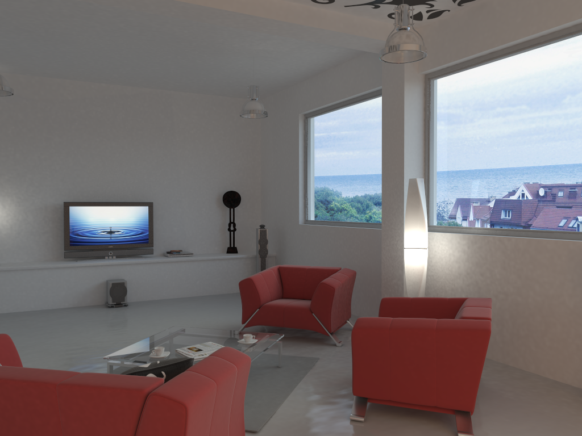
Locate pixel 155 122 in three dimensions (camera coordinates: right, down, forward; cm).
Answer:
(-232, -163, 861)

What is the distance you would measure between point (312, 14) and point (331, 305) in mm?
3001

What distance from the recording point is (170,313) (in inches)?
278

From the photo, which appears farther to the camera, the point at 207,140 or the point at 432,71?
the point at 207,140

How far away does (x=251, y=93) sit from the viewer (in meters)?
6.70

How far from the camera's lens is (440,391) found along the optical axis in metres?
3.37

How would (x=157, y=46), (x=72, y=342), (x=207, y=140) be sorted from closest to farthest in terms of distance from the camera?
(x=72, y=342) → (x=157, y=46) → (x=207, y=140)

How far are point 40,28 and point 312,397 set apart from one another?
4938mm

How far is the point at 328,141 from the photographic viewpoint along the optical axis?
768 cm

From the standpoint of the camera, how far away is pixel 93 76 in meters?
7.78

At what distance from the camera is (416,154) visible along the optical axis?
18.9 ft

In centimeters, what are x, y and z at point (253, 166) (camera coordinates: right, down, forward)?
(-71, -97, 948)

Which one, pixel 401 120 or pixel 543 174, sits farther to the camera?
pixel 401 120

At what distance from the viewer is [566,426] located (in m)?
3.39

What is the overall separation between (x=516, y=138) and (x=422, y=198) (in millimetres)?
1054

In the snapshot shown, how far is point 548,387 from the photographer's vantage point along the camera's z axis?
4.13 meters

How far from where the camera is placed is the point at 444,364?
3.34m

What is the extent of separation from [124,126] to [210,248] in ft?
8.38

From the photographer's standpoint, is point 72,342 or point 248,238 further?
point 248,238

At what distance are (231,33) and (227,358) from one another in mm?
4292

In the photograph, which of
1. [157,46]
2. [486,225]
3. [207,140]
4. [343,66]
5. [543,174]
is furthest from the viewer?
[207,140]

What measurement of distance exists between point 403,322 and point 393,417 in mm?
691

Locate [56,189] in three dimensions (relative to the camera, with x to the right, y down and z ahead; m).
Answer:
(-3.68, -0.44, 7.91)
